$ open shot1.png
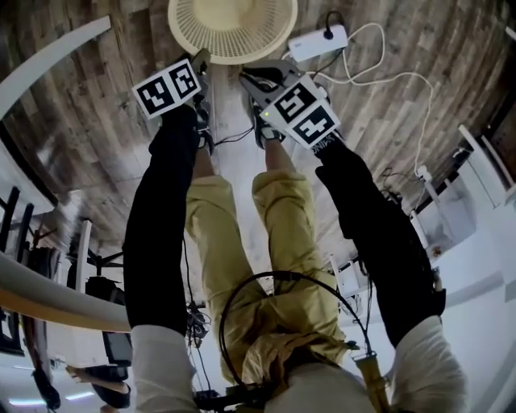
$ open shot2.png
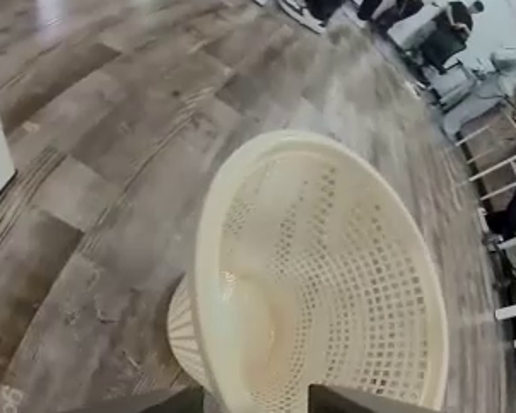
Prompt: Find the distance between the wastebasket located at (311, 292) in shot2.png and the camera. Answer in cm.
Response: The camera is 28.3 cm from the wastebasket located at (311, 292) in shot2.png.

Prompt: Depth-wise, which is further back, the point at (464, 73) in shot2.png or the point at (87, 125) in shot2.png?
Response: The point at (464, 73) in shot2.png sits farther back.

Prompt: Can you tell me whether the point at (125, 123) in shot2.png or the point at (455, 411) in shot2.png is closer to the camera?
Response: Pretty sure it's the point at (125, 123) in shot2.png.

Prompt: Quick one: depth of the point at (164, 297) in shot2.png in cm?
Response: I'd say 32.5 cm.

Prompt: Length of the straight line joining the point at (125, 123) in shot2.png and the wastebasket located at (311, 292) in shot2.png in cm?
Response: It comes to 40.6 cm.

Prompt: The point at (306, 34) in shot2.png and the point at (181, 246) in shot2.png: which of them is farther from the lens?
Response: It would be the point at (306, 34) in shot2.png.

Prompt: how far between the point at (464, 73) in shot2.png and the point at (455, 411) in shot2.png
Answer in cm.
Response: Around 470.0 cm.

